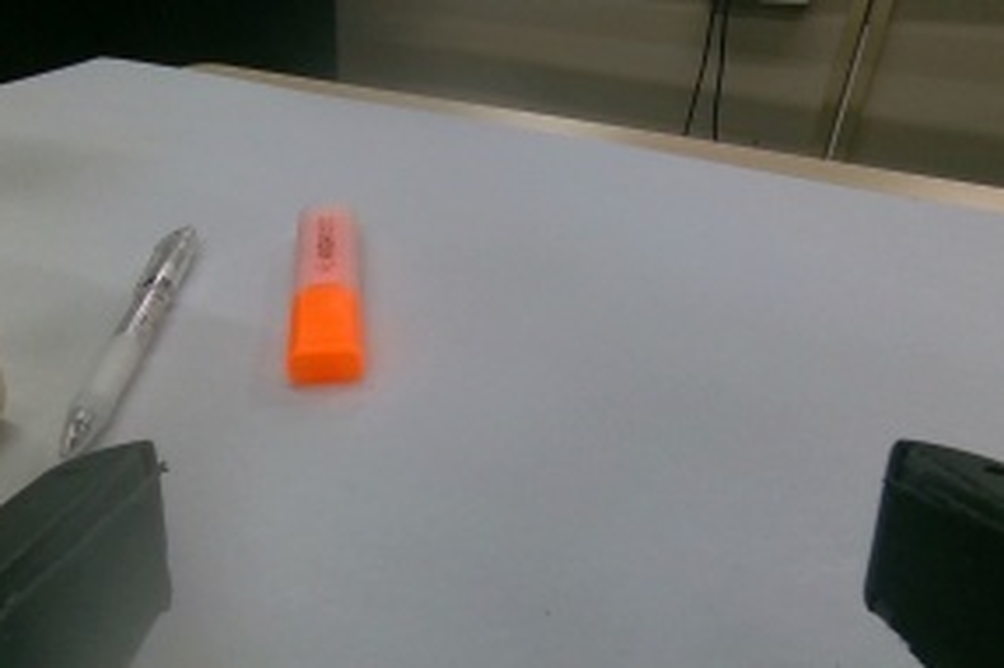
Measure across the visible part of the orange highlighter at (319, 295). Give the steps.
Real span ≈ 2.2 cm
Endpoints: (295, 295), (358, 295)
Span in pixels = 358 - 295 = 63 px
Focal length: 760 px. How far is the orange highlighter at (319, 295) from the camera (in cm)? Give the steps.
Depth = focal length × real span / span in pixels = 760 × 2.2 / 63 = 26.5 cm
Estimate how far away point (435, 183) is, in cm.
38.2
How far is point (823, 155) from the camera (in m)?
1.337
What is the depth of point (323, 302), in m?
0.257
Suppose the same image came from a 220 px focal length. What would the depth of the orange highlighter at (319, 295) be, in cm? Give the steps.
Depth = focal length × real span / span in pixels = 220 × 2.2 / 63 = 7.7 cm
